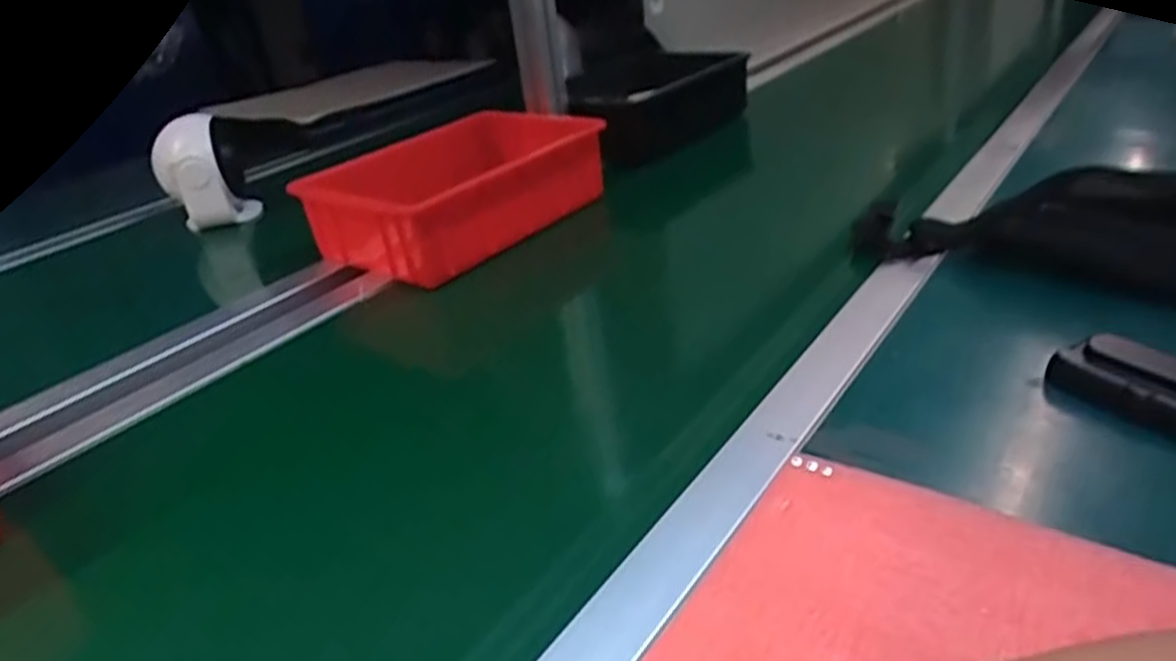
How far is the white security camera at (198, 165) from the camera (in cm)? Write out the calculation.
Opposite edges: (175, 118), (236, 224)
Actual size ≈ 16.0 cm
Size in pixels = √((236 - 175)² + (224 - 118)²) = 122 px
Focal length ≈ 760 px
Depth = focal length × actual size / size in pixels = 760 × 16.0 / 122 = 99.7 cm
